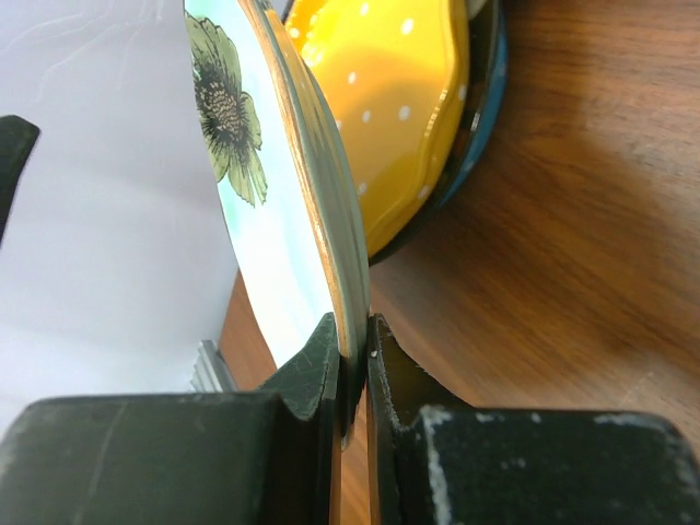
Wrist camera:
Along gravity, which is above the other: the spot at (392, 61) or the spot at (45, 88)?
spot at (45, 88)
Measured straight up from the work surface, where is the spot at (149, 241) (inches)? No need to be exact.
4
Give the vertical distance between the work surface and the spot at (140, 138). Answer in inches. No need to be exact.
5
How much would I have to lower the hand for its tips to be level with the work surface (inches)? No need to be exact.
4
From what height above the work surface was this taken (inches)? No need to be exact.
8
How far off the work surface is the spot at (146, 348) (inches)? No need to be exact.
3
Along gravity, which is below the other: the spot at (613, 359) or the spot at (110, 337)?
spot at (613, 359)
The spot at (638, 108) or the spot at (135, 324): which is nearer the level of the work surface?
spot at (638, 108)
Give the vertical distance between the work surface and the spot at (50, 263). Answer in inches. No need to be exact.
7
